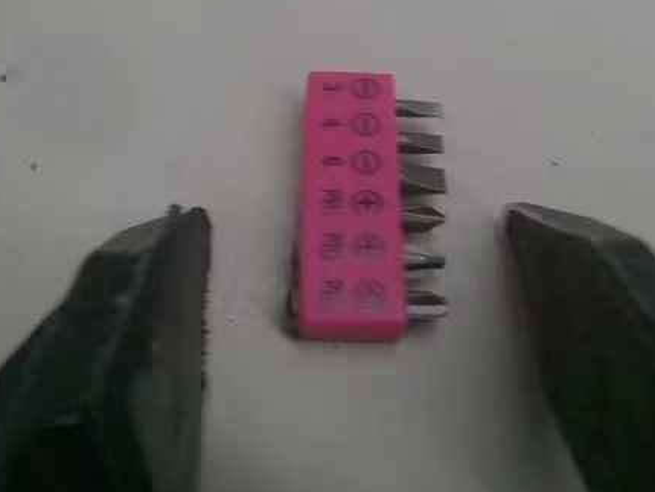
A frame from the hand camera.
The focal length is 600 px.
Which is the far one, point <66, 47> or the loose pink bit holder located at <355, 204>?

Point <66, 47>.

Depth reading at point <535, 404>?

3.7 in.

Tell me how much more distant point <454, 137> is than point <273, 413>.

0.9 in.

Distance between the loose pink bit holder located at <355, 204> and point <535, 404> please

1.6 in.

